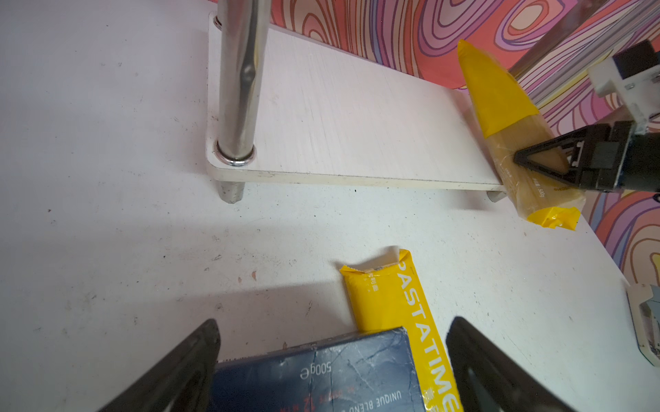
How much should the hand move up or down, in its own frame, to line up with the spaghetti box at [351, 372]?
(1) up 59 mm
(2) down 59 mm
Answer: (2)
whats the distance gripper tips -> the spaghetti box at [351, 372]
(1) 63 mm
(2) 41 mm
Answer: (1)
